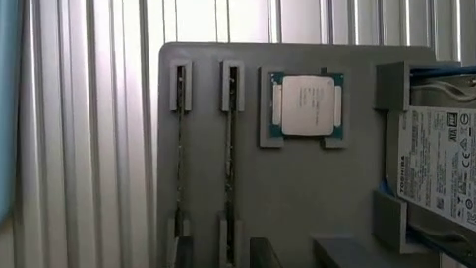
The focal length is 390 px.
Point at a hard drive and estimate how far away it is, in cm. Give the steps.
Position in the image: (449, 168)
Opposite edges: (446, 68), (446, 252)
Apparent span = 252 - 68 = 184 px
Real span ~ 10.6 cm
Distance = focal length * real span / apparent span = 390 * 10.6 / 184 = 22.5 cm
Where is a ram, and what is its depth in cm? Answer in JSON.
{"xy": [230, 168], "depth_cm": 27.9}
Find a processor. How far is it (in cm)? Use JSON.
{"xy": [307, 105], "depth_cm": 27.4}
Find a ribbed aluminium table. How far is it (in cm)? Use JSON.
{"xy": [94, 107], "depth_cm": 29.5}
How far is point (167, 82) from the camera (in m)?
0.28
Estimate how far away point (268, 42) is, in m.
0.29
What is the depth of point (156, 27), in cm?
29.5
